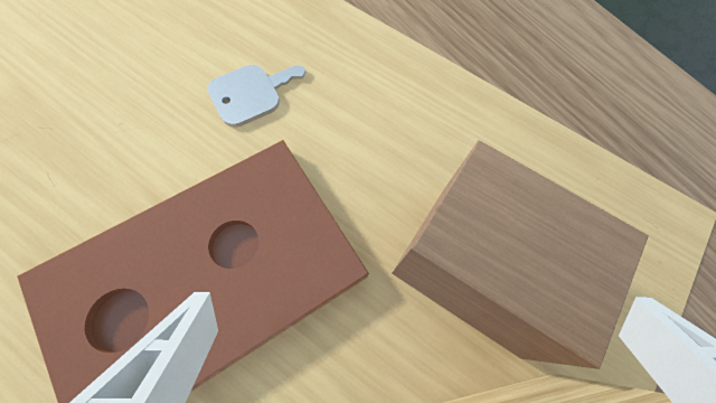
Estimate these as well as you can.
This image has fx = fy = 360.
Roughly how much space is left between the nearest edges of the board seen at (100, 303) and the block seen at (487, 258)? 0.009 meters
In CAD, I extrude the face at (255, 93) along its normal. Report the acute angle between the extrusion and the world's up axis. 0 deg
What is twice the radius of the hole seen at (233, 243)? 0.019 meters
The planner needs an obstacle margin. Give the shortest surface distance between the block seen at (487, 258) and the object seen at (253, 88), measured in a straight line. 0.085 meters
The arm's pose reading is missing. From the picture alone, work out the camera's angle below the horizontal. 69 deg
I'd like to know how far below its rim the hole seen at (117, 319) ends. 0.005 meters
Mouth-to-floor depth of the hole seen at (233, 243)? 0.005 meters
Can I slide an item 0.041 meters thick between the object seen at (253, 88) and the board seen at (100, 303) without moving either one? no
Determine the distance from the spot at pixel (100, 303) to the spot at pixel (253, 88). 0.107 meters
